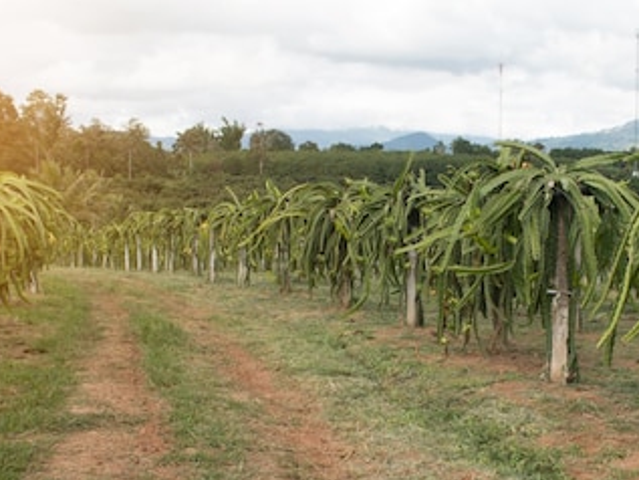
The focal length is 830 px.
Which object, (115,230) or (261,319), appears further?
(115,230)

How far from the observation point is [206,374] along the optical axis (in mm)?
9514

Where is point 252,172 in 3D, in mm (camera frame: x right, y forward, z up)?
(-5052, 65746, 5201)

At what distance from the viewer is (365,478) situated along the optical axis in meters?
5.72

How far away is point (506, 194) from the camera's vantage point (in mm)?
8262

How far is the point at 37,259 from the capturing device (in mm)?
14434

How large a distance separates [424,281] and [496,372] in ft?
12.9

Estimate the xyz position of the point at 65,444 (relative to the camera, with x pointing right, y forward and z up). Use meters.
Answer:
(-1.91, 6.47, -1.55)

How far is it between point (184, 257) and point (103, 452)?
27.8 meters

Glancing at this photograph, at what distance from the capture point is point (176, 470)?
5.85 metres

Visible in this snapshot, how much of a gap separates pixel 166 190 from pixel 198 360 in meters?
45.8

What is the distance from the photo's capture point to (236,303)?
59.2ft

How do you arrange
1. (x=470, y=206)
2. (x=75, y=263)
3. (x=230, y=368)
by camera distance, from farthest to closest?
(x=75, y=263), (x=230, y=368), (x=470, y=206)

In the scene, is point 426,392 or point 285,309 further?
point 285,309

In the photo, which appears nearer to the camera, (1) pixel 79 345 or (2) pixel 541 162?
(2) pixel 541 162

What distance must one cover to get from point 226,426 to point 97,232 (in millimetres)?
38415

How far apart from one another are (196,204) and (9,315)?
35.7 metres

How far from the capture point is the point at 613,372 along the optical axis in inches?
352

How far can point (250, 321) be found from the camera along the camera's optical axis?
14.6m

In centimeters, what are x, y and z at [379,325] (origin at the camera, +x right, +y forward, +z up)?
(100, 1356, -141)

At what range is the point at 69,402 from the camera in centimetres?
788

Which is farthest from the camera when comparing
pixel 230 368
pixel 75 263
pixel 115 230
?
pixel 75 263

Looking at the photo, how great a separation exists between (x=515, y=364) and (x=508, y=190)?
2.39 meters
